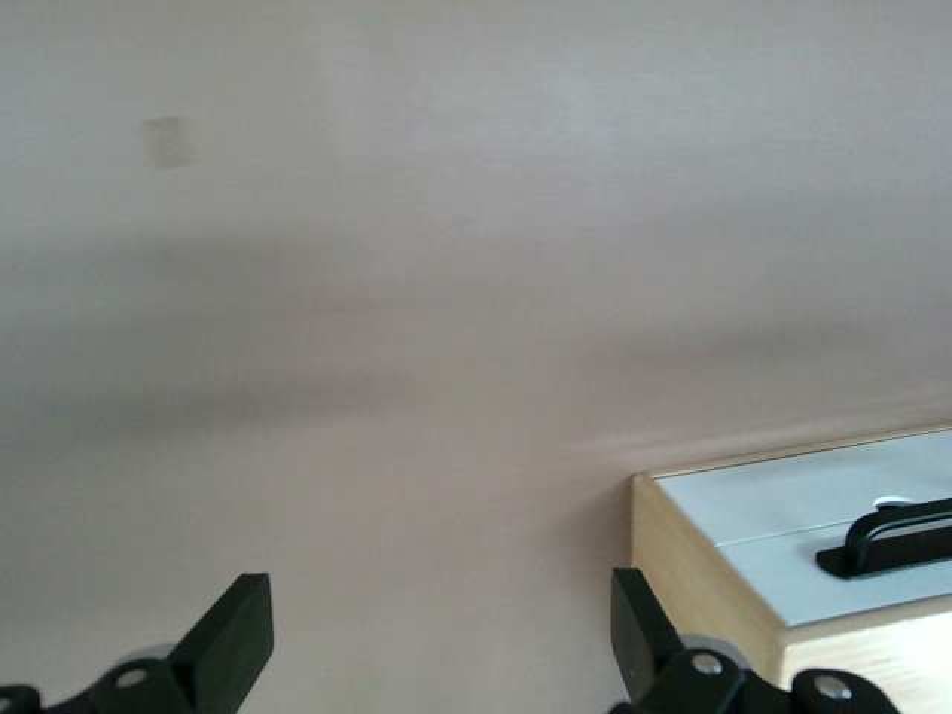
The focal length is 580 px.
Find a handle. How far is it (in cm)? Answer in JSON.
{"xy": [864, 557], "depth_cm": 38.7}
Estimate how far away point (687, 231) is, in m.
0.458
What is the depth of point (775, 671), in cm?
34.6
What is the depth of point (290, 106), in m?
0.378
